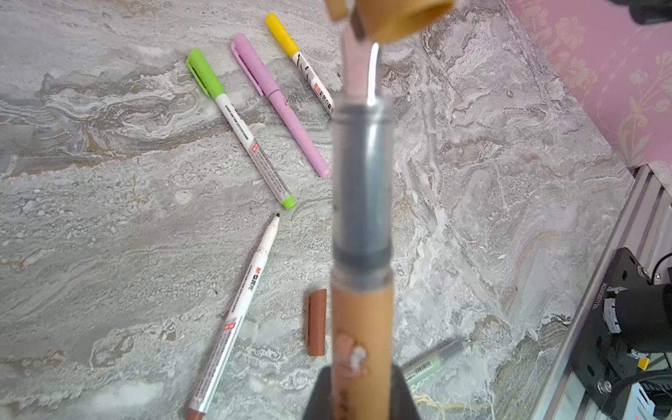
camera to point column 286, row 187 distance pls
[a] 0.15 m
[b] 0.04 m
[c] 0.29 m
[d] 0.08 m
c
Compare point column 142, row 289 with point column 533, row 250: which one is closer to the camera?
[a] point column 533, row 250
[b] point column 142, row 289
b
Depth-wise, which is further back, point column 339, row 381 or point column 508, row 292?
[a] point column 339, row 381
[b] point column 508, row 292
b
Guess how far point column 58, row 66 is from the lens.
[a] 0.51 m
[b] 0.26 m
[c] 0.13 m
b
